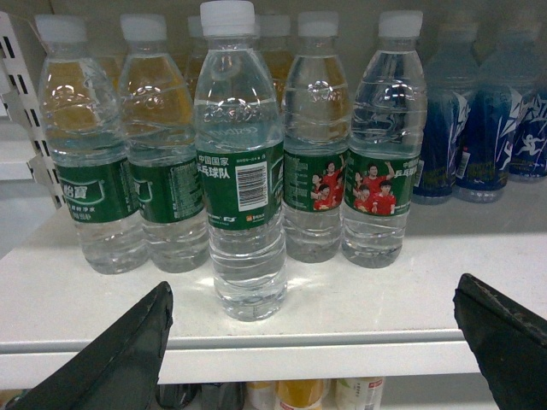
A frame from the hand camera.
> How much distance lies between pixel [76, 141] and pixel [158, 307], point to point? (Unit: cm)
24.1
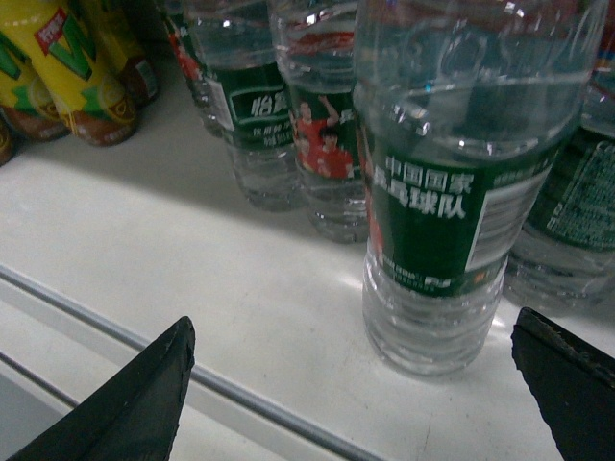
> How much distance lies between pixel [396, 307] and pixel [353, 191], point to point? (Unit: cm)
8.9
